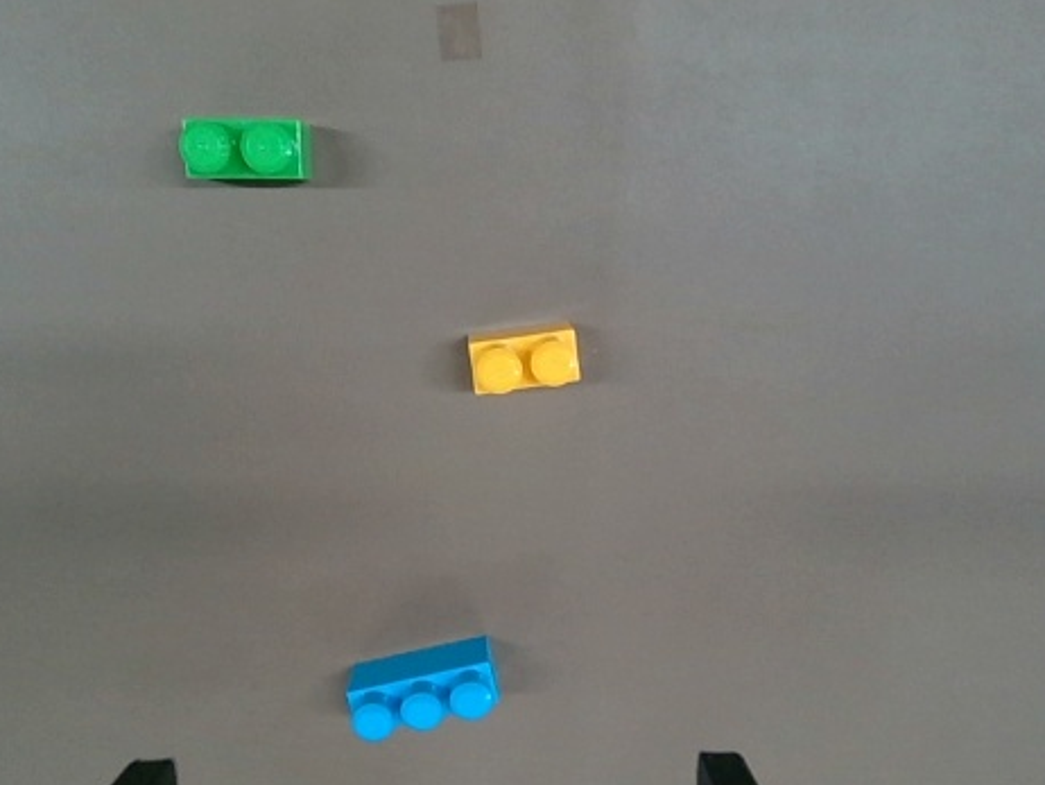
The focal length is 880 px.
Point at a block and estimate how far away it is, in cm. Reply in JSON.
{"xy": [412, 686], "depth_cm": 56.4}
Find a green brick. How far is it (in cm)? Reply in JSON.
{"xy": [222, 148], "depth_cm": 46.0}
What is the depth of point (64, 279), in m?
0.521
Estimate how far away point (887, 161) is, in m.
0.525
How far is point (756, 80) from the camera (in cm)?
50.9
